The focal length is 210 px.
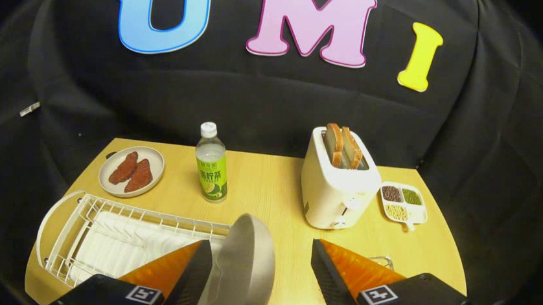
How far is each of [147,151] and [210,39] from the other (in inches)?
15.48

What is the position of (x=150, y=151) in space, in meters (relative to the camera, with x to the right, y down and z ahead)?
(-0.345, -0.005, 0.535)

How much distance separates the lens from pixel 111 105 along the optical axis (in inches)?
21.44

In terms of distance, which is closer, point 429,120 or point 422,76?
point 422,76

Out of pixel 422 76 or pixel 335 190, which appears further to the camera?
pixel 422 76

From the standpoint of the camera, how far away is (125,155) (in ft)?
1.694

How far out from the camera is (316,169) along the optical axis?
40.5cm

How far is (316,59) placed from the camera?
51.9cm

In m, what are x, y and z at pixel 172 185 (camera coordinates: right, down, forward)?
(-0.243, 0.092, 0.474)

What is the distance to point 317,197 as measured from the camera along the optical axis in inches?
15.05

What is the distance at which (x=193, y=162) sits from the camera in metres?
0.554

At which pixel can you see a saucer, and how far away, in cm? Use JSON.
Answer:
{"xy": [131, 171], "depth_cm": 46.7}

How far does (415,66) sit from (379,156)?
43.0 centimetres

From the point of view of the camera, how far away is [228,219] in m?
0.419

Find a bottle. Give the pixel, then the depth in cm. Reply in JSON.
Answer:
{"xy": [212, 166], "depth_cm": 37.9}

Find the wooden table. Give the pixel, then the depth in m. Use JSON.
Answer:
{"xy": [275, 188], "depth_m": 0.510}

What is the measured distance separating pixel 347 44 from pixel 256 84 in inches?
11.52

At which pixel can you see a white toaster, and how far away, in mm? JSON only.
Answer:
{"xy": [336, 188], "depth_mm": 339}

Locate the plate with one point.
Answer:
(243, 273)

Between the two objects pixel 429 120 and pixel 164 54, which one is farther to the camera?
pixel 429 120

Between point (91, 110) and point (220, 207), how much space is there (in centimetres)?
63.6

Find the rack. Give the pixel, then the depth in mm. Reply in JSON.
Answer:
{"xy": [107, 234], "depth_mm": 312}

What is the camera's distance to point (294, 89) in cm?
57.4
